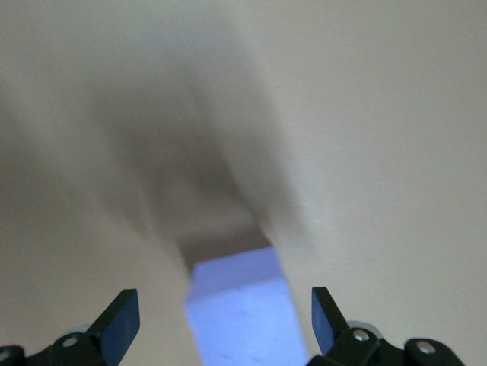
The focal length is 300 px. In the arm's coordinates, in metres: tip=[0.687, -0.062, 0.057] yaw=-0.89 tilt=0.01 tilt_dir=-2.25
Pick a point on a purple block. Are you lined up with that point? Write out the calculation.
Purple block: at (243, 314)
Spot straight below the gripper: (225, 291)
Offset right in the picture ≈ 0.009 m
Offset up in the picture ≈ -0.011 m
Picture right, in the arm's axes = (cos(yaw), sin(yaw)) = (cos(-0.89), sin(-0.89)) = (0.629, -0.777)
Picture up, in the arm's axes = (-sin(yaw), cos(yaw)) = (0.777, 0.629)
Move = offset right × picture right + offset up × picture up = 0.009 × (0.629, -0.777) + (-0.011) × (0.777, 0.629) = (-0.003, -0.014) m
Target = tip + move = (0.687, -0.062) + (-0.003, -0.014) = (0.684, -0.076) m
Distance to move = √((-0.003)² + (-0.014)²) = 0.014 m
Lined up (within 0.02 m)? 0.014 < 0.02, so yes
